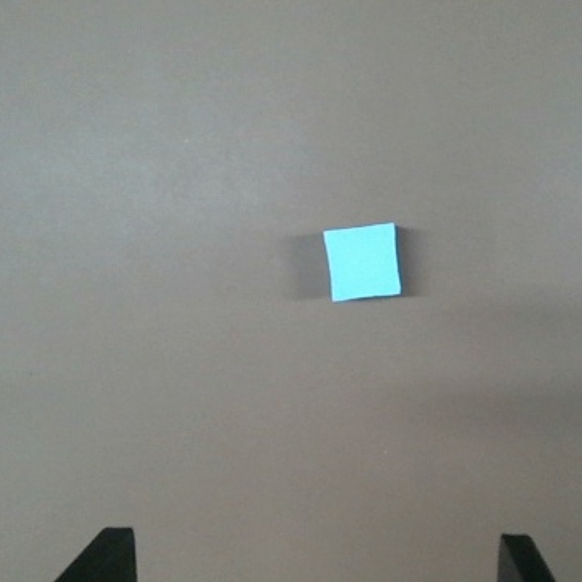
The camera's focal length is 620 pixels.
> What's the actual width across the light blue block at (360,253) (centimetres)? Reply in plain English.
The light blue block at (360,253) has a width of 5.8 centimetres.
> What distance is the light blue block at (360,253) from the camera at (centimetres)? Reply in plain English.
Looking through the camera, the light blue block at (360,253) is about 52.4 centimetres away.
